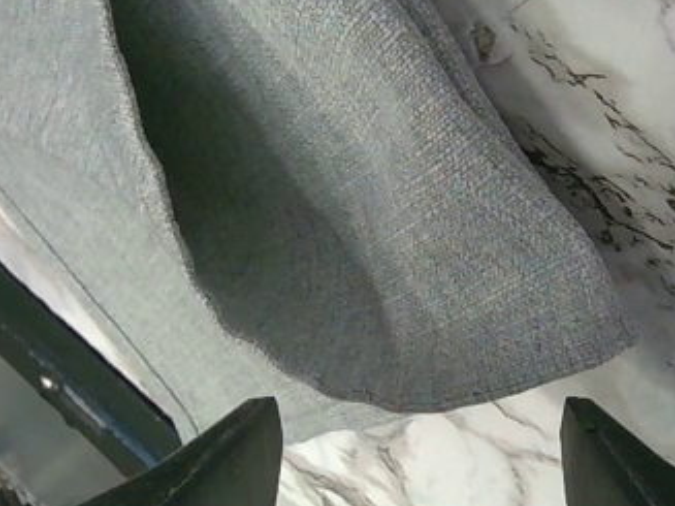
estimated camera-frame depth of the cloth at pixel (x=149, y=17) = 7 inches
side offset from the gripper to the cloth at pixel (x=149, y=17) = 2 inches to the left
